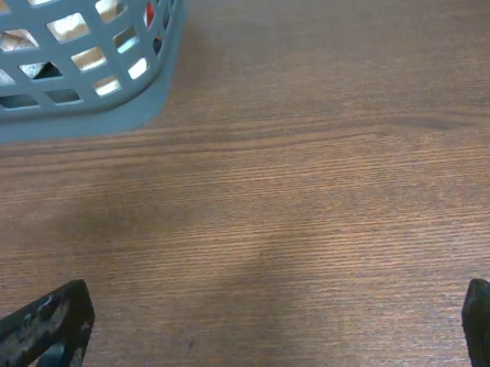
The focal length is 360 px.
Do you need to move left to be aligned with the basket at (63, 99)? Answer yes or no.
Yes
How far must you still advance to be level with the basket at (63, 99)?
7in
